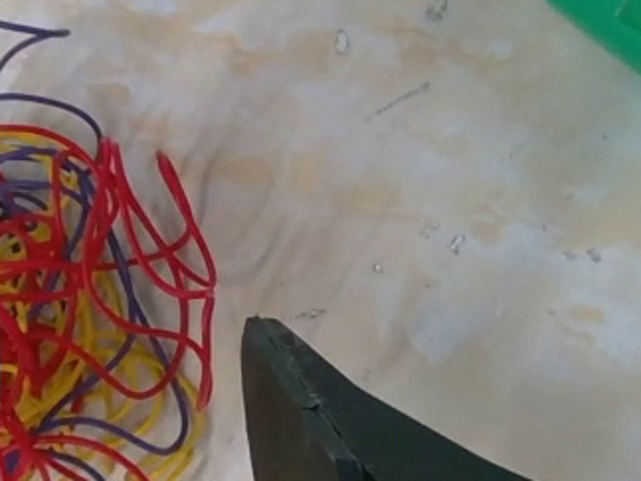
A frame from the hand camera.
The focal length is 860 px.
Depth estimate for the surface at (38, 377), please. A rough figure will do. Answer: 219 millimeters
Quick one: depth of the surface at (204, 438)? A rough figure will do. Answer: 224 millimeters
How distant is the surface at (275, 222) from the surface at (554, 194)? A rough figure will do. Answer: 66 millimeters
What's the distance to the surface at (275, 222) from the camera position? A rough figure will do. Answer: 223 millimeters
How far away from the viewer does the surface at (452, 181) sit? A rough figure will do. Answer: 209 millimeters
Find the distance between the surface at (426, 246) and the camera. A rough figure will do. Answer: 210 millimeters
